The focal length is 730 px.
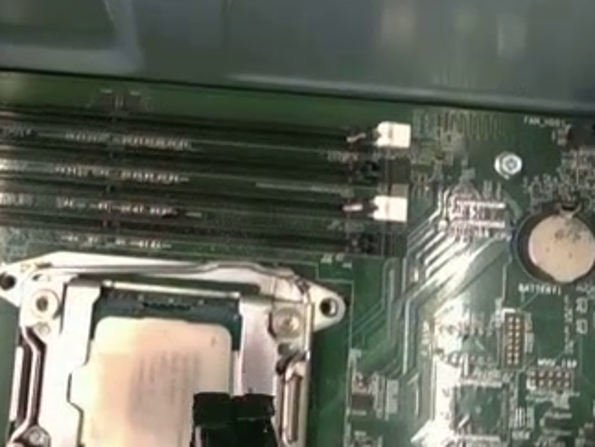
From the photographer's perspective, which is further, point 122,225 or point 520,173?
point 520,173

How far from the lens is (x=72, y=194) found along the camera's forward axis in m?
0.208

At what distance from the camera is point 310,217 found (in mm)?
219

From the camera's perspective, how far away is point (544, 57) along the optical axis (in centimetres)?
18.3

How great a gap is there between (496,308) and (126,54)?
0.429 ft

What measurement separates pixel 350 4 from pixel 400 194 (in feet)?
0.240

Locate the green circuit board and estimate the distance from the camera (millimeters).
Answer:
(485,247), 229 millimeters

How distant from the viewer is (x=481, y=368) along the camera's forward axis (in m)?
0.228

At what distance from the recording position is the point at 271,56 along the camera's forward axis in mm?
192

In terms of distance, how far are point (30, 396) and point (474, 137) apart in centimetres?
15.1

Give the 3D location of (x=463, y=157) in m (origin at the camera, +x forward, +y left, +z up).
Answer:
(0.229, -0.049, 0.021)

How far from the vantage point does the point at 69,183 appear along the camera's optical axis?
0.681 ft

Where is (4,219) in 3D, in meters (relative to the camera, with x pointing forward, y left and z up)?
(0.206, 0.086, 0.001)

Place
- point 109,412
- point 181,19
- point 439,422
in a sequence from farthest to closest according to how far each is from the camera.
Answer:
point 439,422 > point 109,412 > point 181,19

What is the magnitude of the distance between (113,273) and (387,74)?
9.6 cm

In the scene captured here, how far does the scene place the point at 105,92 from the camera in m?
0.212

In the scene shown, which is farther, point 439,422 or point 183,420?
point 439,422

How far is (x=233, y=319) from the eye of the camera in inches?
8.32
